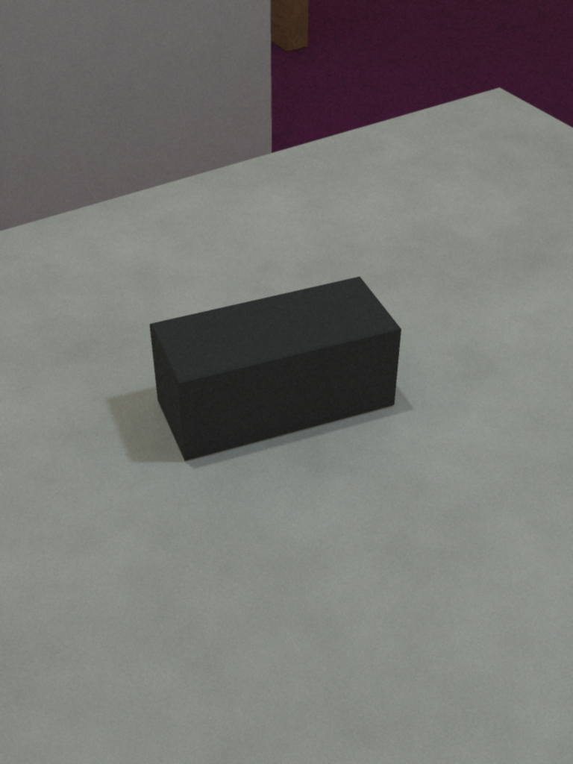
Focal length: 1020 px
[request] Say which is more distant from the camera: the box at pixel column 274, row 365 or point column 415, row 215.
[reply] point column 415, row 215
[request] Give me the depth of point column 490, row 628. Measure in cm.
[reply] 39.0
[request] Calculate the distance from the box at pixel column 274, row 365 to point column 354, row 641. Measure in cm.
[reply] 12.4
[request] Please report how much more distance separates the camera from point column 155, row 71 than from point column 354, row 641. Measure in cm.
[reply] 113.6
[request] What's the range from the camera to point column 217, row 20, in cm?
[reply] 152.9
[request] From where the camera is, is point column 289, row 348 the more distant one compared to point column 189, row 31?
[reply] No
